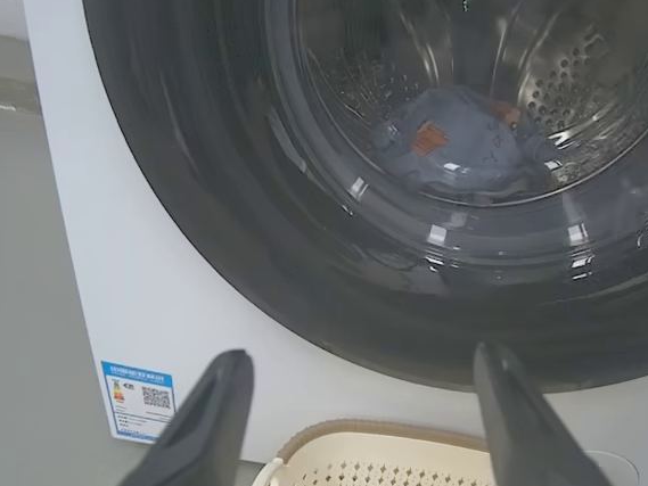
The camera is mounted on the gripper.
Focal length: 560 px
The estimated depth of the washing machine door located at (x=188, y=92) from the camera is thirteen inches.
From the viewpoint of this photo, the point at (x=124, y=207) is sixteen inches away.
The distance between the lens and the light-blue clothes located at (x=450, y=151) is seventeen inches.
